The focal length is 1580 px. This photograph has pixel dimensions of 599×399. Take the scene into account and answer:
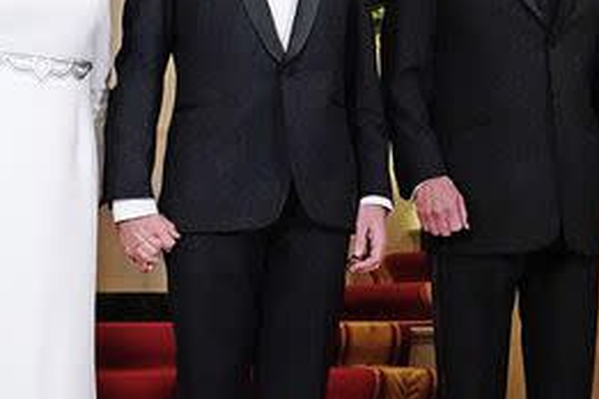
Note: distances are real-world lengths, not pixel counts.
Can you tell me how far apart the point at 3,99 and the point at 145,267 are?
42cm

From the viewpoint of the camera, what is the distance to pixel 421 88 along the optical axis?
334cm

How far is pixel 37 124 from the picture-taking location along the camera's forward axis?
10.1 ft

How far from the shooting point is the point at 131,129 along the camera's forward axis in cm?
310

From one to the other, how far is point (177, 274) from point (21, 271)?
30cm

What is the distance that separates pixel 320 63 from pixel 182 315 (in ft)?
1.89

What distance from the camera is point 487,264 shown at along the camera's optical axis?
3.31 meters

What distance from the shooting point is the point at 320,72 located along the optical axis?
3167 millimetres

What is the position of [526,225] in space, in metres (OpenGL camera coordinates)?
(0.47, -0.06, -3.27)

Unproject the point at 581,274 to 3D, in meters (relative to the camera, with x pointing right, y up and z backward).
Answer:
(0.61, -0.16, -3.37)

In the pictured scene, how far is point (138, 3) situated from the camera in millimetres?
3157

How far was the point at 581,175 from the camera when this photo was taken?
3344mm

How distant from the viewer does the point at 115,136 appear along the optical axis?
3126 mm

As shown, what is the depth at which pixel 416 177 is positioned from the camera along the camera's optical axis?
10.7 feet

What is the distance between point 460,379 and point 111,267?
139 inches

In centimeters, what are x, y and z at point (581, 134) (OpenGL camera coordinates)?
(61, 14, -337)

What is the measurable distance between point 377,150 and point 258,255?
0.34m

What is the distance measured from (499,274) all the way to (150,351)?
8.28 feet
